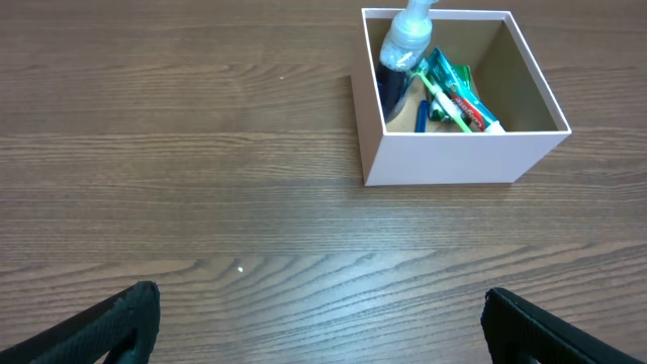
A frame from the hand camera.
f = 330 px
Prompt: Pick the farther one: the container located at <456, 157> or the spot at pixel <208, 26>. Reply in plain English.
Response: The spot at pixel <208, 26> is deeper.

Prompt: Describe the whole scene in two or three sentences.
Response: An open white box sits on a brown wooden surface, toward the upper right of the view. It holds a clear pump bottle, a blue and green tube and some other small items. Two dark gripper fingers show at the bottom corners, and most of the surface is empty.

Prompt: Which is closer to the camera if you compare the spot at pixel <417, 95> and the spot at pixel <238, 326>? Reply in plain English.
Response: The spot at pixel <238, 326>, I think.

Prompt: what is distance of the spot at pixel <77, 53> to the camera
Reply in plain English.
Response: Around 0.467 m.

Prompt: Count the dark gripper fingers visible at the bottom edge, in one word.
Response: Two

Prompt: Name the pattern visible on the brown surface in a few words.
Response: Wood grain

